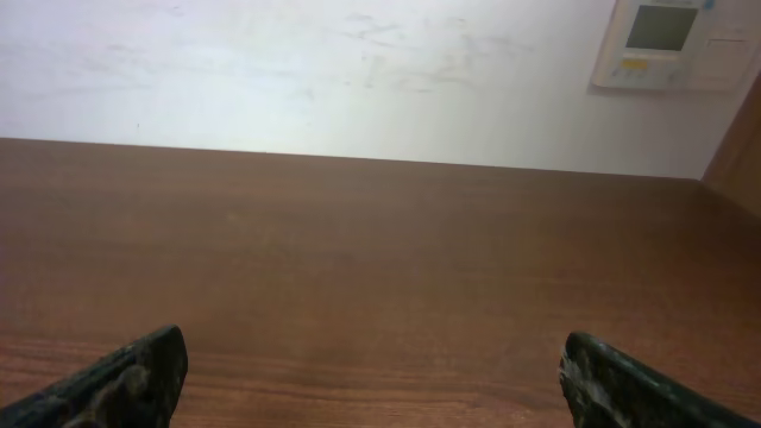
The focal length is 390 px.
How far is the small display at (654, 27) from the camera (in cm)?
55.4
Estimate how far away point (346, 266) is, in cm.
38.7
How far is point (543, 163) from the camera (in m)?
0.64
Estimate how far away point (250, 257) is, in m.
0.39
